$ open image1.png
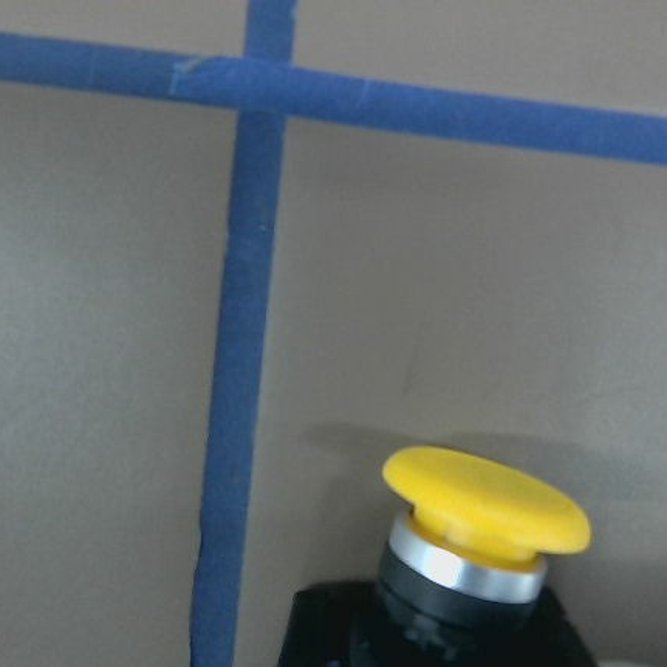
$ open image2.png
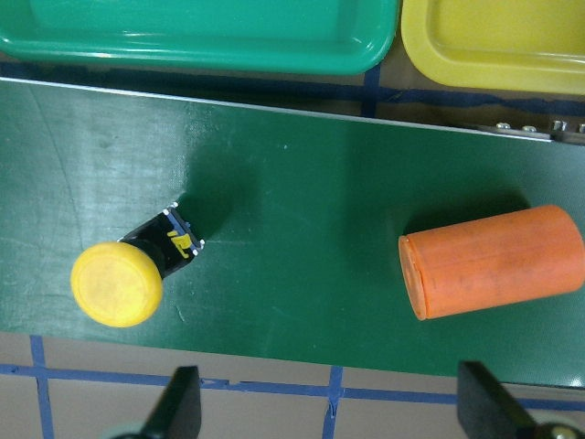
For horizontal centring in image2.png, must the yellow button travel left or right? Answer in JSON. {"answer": "right"}
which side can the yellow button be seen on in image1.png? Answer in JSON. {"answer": "right"}
